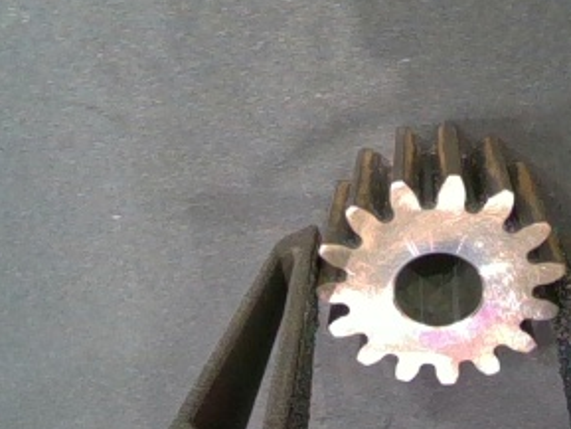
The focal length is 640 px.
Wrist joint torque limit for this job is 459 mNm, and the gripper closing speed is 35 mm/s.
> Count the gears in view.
There is one gear.
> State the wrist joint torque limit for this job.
459 mNm
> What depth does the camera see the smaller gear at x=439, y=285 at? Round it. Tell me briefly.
The distance from the camera to the smaller gear at x=439, y=285 is 12cm.
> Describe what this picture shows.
A metal gear with a round hole through its center sits beside a dark, angled gripper finger, against a plain gray surface.
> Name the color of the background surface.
Gray
